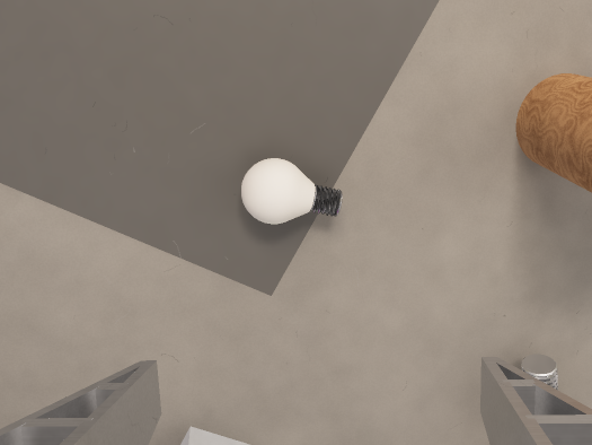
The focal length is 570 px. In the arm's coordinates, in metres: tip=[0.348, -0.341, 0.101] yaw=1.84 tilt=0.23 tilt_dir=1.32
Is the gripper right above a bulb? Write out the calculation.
Bulb: at (285, 193)
Going straight down, the gripper lands at: (278, 210)
Gap right in the image ≈ 0.002 m
Gap up in the image ≈ 0.016 m
Image right, in the arm's axes = (cos(yaw), sin(yaw)) = (cos(1.84), sin(1.84)) = (-0.266, 0.964)
Image up, in the arm's axes = (-sin(yaw), cos(yaw)) = (-0.964, -0.266)
Move = gap right · image right + gap up · image up = 0.002 · (-0.266, 0.964) + 0.016 · (-0.964, -0.266) = (-0.016, -0.002) m
Goal = tip + move = (0.348, -0.341) + (-0.016, -0.002) = (0.332, -0.343) m
Length of the move = √((-0.016)² + (-0.002)²) = 0.016 m
Lined up (within 0.02 m)? 0.016 < 0.02, so yes
